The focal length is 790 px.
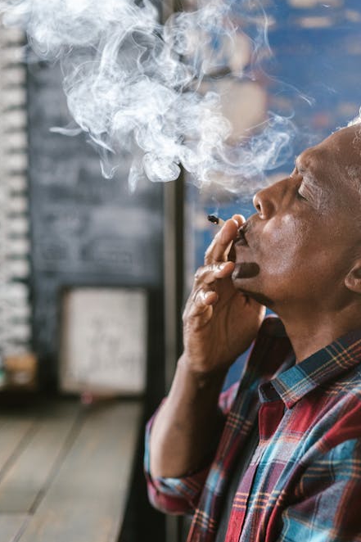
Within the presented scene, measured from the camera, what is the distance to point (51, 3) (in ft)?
8.45

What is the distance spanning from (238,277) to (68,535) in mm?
701

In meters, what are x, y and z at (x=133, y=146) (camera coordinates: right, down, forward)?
(-0.18, -0.47, 3.06)

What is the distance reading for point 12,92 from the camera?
3079 millimetres

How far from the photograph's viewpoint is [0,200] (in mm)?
3103

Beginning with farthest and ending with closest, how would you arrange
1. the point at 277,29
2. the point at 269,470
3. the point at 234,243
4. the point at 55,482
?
1. the point at 277,29
2. the point at 55,482
3. the point at 234,243
4. the point at 269,470

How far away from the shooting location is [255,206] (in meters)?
1.47

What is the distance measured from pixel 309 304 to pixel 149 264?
5.88 feet

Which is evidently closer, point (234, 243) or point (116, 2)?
point (234, 243)

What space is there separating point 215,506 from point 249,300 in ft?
1.56

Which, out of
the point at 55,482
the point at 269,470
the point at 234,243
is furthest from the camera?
the point at 55,482

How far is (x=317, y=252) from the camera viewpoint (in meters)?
1.33

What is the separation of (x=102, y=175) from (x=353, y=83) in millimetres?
1000

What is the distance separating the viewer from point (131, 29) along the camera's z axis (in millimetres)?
2736

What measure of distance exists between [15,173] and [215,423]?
1736mm

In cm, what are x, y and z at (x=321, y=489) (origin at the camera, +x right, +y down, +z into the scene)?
(19, 29, 103)

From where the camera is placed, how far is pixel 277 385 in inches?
51.4

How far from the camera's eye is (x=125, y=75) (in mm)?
2554

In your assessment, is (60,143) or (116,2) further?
(60,143)

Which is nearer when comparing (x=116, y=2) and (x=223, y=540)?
(x=223, y=540)

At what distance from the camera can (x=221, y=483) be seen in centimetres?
146

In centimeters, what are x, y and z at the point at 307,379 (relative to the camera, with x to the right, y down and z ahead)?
(21, 17, 125)

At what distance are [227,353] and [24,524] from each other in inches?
23.8
